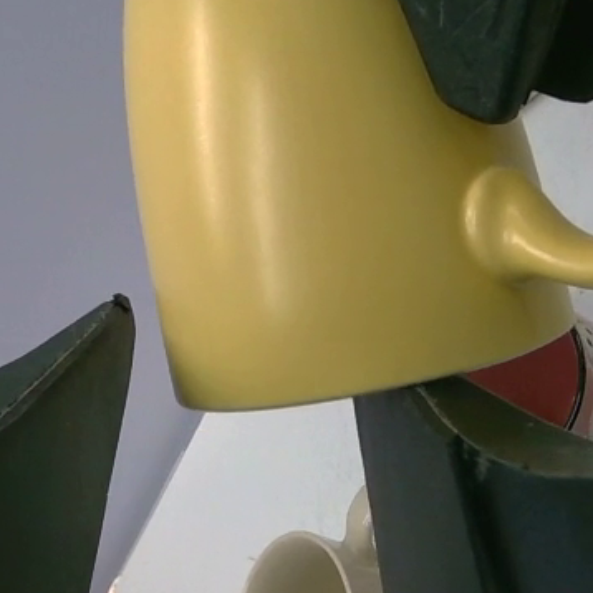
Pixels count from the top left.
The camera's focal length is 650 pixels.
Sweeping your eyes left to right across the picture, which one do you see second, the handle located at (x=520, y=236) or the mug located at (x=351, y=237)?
The handle
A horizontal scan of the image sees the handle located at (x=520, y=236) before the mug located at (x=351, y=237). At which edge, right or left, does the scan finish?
Left
